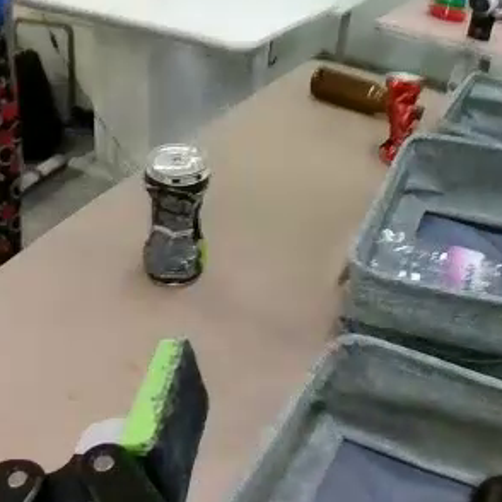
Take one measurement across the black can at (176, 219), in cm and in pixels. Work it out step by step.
Actual size ≈ 13.2 cm
Opposite edges: (176, 144), (176, 284)
Apparent size = 284 − 144 = 140 px
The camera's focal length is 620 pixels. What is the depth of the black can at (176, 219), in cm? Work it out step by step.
Depth = focal length × actual size / apparent size = 620 × 13.2 / 140 = 58.5 cm
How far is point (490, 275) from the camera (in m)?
0.579
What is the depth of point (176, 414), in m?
0.118
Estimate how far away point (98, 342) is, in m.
0.490
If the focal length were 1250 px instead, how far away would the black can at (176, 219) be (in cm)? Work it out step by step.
Depth = focal length × actual size / apparent size = 1250 × 13.2 / 140 = 117.9 cm
